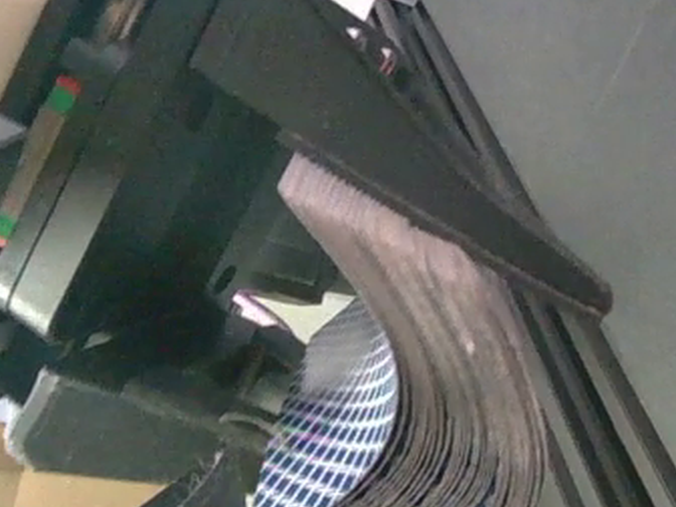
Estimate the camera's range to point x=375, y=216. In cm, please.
11.7 cm
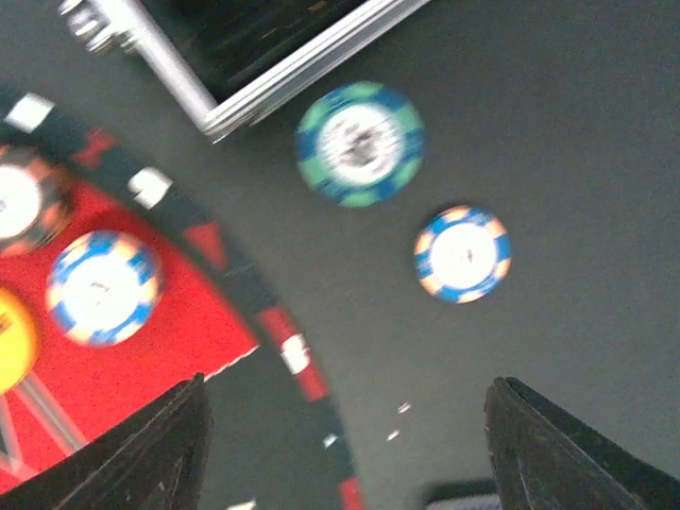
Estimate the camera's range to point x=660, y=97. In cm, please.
18.8 cm
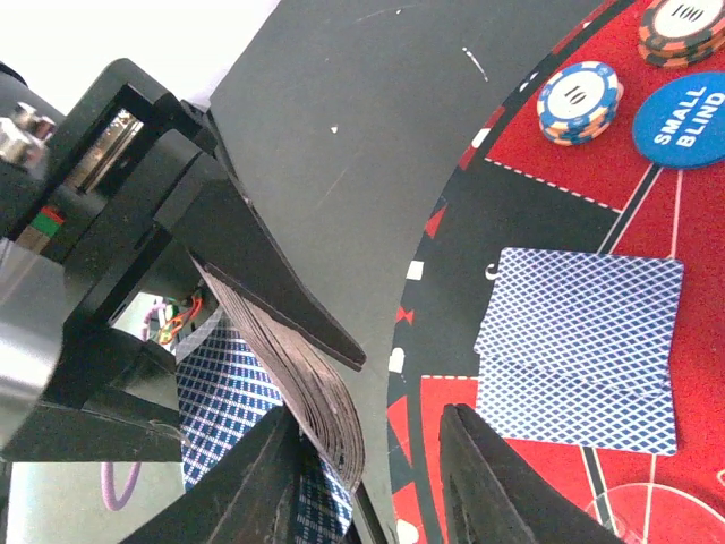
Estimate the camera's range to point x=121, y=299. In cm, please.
14.6 cm
